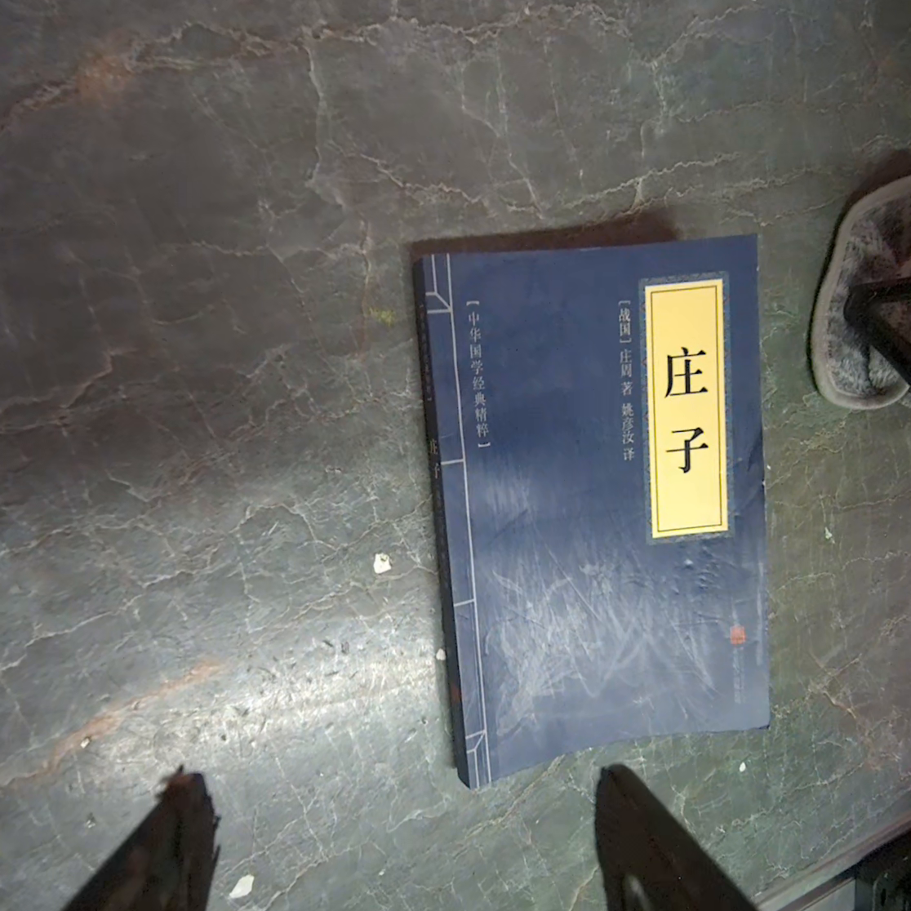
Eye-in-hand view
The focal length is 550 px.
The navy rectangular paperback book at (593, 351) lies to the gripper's right.
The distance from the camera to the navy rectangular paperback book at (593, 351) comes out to 21.1cm.
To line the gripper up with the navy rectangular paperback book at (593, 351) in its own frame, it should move 7.2cm right and 3.6cm up.
